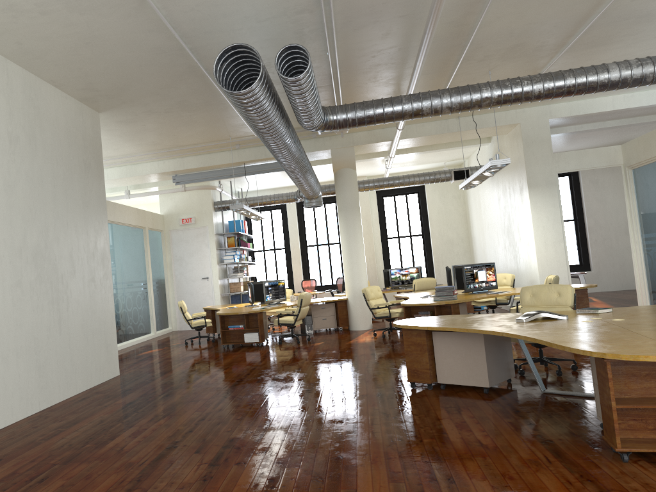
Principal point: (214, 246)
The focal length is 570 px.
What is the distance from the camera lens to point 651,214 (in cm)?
1071

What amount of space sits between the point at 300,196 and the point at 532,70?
7.29m

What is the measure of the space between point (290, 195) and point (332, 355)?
25.5 ft

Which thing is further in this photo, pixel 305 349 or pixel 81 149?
pixel 305 349

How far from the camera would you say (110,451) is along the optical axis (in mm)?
5056

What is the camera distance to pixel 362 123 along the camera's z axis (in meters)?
7.83

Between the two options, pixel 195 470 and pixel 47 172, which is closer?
pixel 195 470

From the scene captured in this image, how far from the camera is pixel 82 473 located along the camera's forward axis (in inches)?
178

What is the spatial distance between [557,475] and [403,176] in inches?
485

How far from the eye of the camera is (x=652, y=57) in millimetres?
6955

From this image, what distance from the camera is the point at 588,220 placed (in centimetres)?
1769

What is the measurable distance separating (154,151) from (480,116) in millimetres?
7106

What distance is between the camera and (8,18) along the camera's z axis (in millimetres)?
6133

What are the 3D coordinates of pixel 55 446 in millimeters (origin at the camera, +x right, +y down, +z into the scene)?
(-1508, 1903, 5384)

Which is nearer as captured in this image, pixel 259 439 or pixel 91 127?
pixel 259 439

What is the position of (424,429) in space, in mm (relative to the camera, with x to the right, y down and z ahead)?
(1809, 1581, 4895)

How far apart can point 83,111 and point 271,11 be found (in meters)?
3.84

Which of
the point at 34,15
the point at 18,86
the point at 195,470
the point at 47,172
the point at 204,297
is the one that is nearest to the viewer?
the point at 195,470

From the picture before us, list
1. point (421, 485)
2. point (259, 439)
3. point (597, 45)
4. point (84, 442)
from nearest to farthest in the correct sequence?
point (421, 485) < point (259, 439) < point (84, 442) < point (597, 45)

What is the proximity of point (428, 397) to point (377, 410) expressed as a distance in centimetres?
73

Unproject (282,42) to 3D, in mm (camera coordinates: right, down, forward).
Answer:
(892, -2655, 7415)

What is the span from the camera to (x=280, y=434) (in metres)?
5.13

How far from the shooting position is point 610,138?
1614 cm
